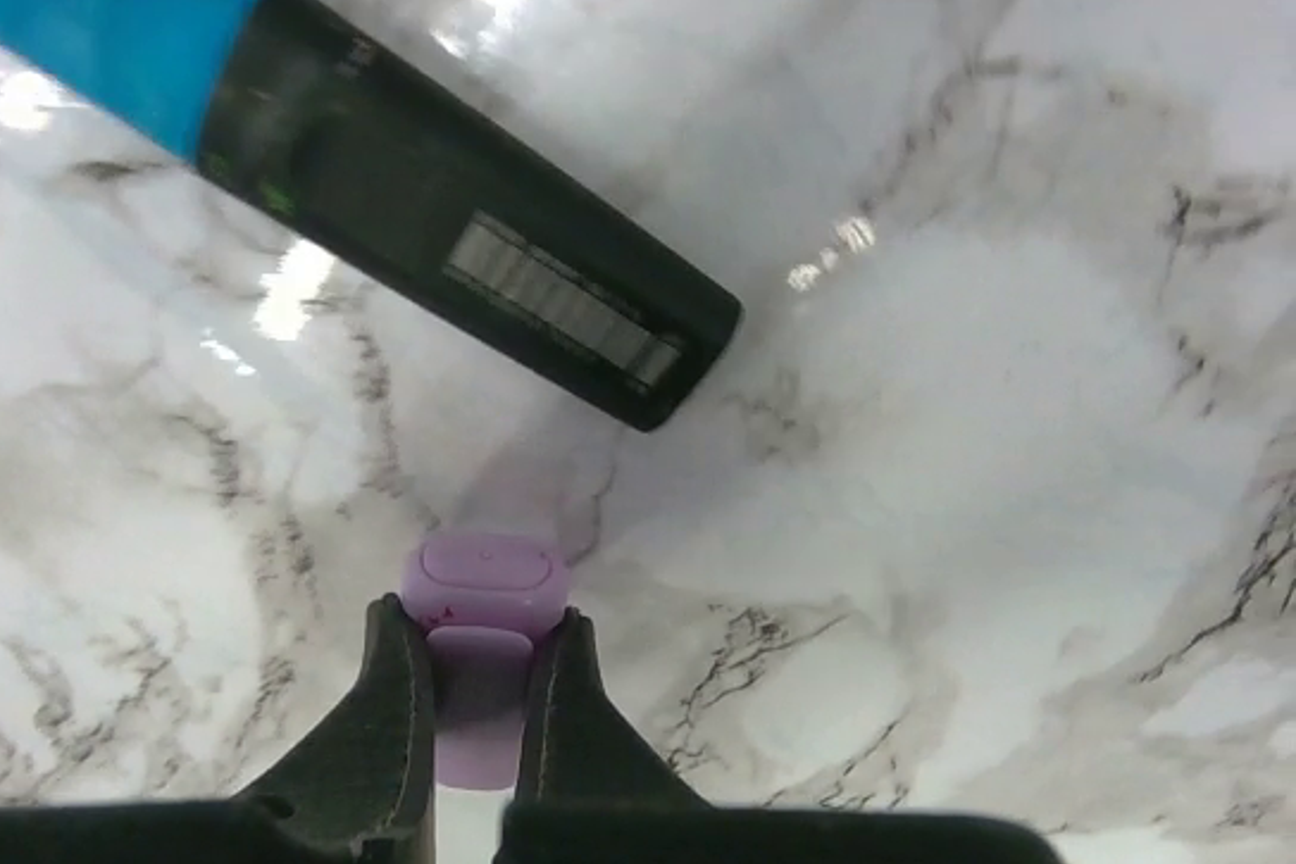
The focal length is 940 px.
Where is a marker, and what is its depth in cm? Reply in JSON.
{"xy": [196, 46], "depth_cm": 11.1}
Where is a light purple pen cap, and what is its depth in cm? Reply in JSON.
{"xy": [489, 593], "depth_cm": 12.8}
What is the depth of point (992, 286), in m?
0.13
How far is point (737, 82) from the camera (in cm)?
11.9
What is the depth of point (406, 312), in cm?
14.3
